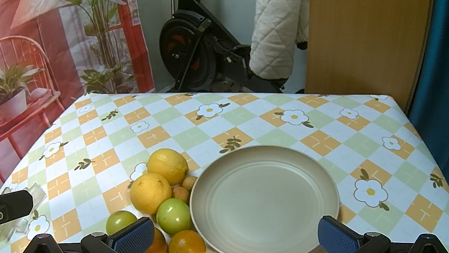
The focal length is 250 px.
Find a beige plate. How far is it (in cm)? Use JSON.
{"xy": [264, 203], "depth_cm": 34.2}
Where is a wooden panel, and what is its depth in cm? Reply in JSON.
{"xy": [366, 11], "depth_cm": 46.4}
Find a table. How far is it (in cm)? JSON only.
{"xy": [315, 122], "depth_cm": 47.7}
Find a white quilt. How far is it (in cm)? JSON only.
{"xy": [275, 24], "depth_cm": 74.3}
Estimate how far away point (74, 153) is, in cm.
46.1
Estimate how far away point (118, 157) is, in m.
0.44
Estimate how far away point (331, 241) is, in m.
0.11
